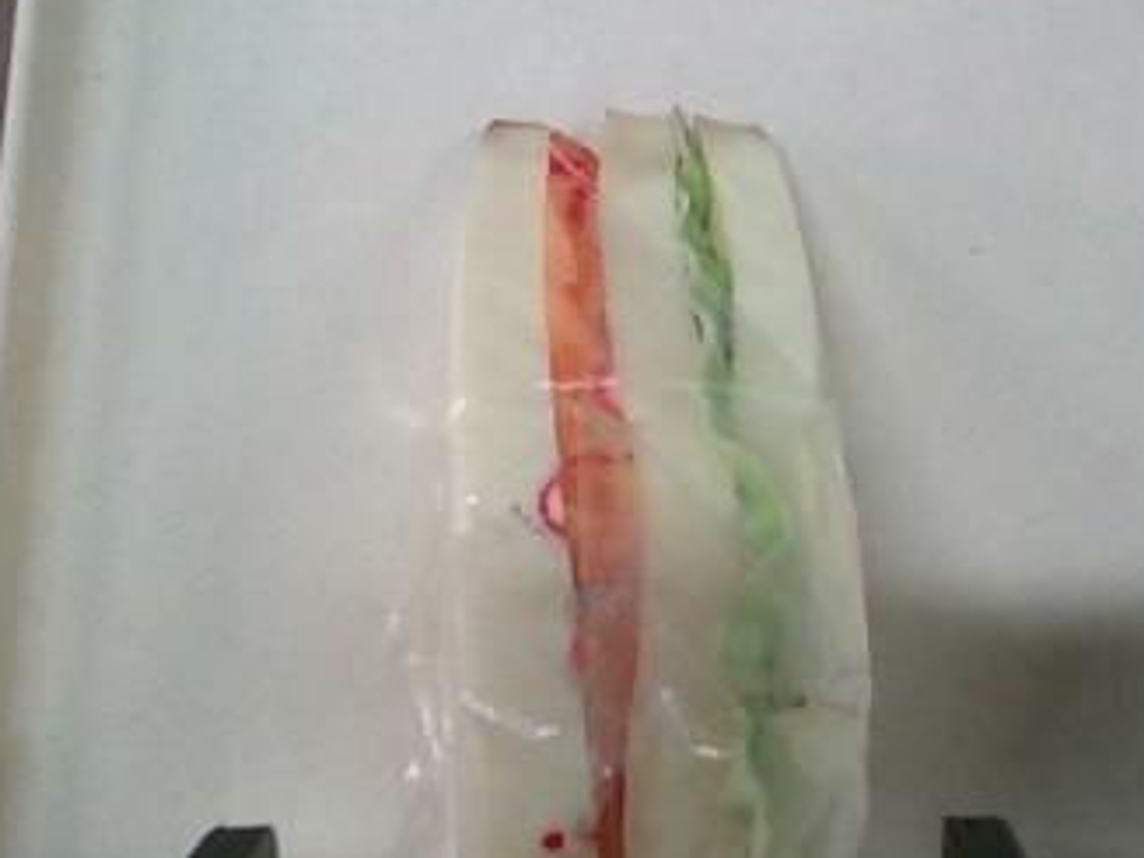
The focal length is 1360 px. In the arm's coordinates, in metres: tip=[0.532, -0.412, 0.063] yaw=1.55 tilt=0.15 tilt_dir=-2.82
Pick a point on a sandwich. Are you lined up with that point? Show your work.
Sandwich: pixel (638, 660)
Where the gripper would land: (599, 798)
Error right in the picture ≈ 0.007 m
Error up in the picture ≈ 0.021 m
Picture right, in the arm's axes = (cos(yaw), sin(yaw)) = (cos(1.55), sin(1.55)) = (0.021, 1.000)
Picture up, in the arm's axes = (-sin(yaw), cos(yaw)) = (-1.000, 0.021)
Move = error right · picture right + error up · picture up = 0.007 · (0.021, 1.000) + 0.021 · (-1.000, 0.021) = (-0.021, 0.007) m
New position = tip + move = (0.532, -0.412) + (-0.021, 0.007) = (0.511, -0.405) m
Distance to move = √((-0.021)² + 0.007²) = 0.022 m
Lined up (within 0.02 m)? 0.022 ≥ 0.02, so no
